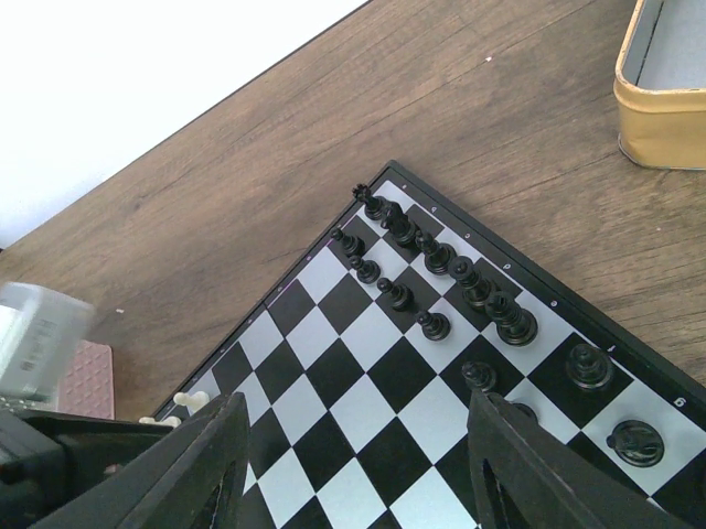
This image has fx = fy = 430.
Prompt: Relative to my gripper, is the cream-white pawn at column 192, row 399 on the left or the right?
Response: left

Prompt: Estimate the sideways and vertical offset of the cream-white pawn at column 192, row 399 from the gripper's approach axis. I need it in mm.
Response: 116 mm to the left, 143 mm down

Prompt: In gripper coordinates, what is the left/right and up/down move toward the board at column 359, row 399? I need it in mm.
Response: 2 mm to the right, 104 mm down

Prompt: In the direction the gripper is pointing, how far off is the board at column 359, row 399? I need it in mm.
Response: around 120 mm

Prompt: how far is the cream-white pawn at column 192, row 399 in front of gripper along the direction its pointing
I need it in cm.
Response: around 16.0 cm

